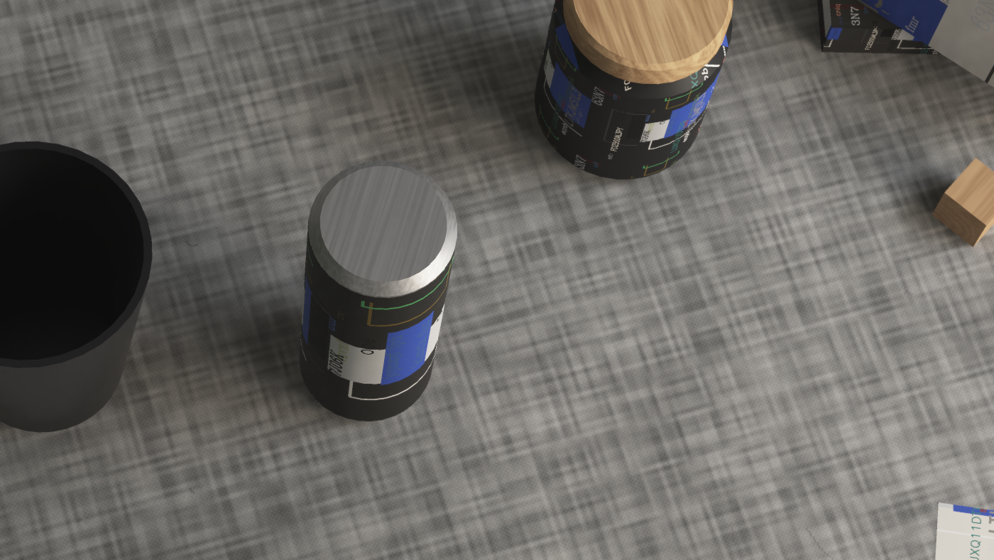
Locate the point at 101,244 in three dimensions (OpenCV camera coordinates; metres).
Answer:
(-0.151, -0.014, 1.038)

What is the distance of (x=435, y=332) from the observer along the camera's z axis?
1.024 metres

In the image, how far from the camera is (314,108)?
1129 mm

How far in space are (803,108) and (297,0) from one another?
0.715 ft

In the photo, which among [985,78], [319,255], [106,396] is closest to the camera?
[319,255]

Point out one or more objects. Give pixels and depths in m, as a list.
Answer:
- can [375,288]: 0.955 m

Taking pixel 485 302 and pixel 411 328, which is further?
pixel 485 302

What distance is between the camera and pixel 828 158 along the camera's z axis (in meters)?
1.141

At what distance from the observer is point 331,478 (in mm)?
1065

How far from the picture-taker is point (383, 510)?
1062mm

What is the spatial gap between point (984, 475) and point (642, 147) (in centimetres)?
18.9

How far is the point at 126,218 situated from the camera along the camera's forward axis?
3.293 ft

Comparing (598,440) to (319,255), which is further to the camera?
(598,440)

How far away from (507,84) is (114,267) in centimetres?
19.6

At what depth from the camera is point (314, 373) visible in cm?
105.1

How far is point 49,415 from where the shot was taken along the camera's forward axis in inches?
40.76

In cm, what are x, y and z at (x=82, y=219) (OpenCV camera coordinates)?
(-15.7, -2.3, 103.2)

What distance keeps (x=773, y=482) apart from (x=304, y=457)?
0.610 feet
